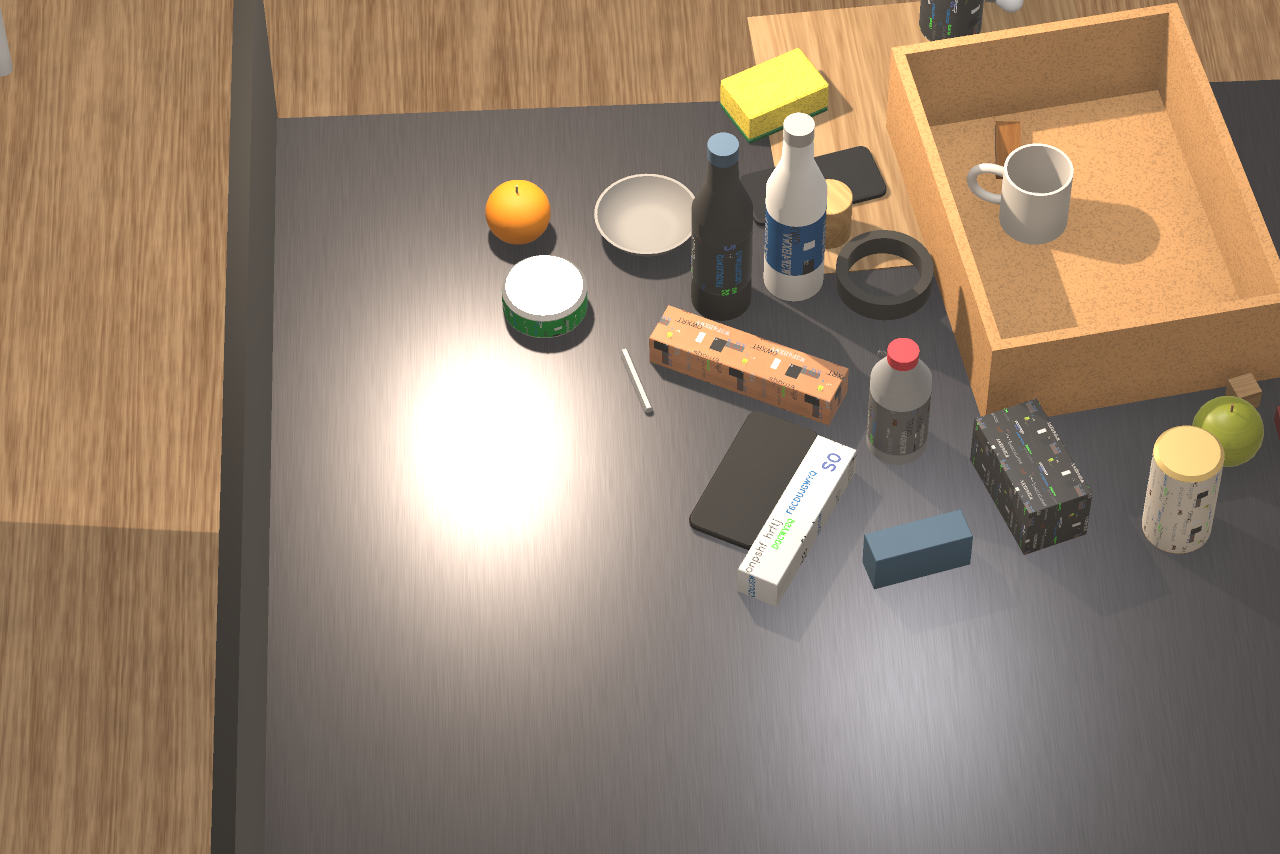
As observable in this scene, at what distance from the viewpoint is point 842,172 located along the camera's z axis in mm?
3940

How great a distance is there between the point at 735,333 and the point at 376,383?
0.357m

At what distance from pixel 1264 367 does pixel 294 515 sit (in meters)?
0.956

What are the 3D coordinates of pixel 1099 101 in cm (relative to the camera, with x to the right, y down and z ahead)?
(47.8, -33.8, 400.3)

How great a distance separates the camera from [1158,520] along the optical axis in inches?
142.83

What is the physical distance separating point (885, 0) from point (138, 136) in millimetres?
1009

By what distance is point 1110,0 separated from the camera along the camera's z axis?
5147mm

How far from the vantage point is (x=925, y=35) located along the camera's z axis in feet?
13.307

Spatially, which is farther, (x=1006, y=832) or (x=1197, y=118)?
(x=1197, y=118)

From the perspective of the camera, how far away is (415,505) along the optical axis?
12.143 feet

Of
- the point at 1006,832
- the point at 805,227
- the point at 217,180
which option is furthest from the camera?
the point at 217,180

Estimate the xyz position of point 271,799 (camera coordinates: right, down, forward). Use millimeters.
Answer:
(-335, 339, 3502)

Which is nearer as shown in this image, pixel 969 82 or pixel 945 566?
pixel 945 566

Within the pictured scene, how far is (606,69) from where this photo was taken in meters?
5.079

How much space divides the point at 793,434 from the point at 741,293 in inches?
6.51

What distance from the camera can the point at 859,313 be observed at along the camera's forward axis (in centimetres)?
383.6

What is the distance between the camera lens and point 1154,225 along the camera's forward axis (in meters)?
3.900
